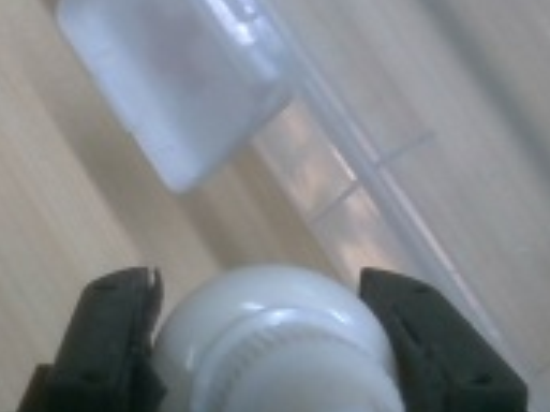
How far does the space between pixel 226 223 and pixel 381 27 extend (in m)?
0.096

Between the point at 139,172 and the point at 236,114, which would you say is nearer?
the point at 236,114

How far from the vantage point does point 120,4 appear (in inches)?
8.03

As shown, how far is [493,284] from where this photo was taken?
0.886ft

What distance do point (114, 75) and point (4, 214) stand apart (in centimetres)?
7.6

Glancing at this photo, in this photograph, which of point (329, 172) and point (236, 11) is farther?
point (329, 172)

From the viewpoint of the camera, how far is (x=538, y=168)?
0.280 meters

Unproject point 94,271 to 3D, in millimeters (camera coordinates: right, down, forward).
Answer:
(-66, 24, 248)

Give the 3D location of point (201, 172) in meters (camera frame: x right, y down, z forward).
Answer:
(-0.022, -0.009, 0.201)

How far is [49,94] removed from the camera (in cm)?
25.7

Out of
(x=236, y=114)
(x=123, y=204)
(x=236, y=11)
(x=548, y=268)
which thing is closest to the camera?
(x=236, y=11)

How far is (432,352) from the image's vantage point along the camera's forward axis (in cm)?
8.3

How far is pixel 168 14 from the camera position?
19.6cm

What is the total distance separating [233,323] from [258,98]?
0.108 metres

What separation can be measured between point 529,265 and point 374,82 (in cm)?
9.0

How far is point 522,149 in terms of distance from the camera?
0.281 m

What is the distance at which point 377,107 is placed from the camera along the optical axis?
275 millimetres

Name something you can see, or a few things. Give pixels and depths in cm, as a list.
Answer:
- small white rounded bottle (281,387): 7.0 cm
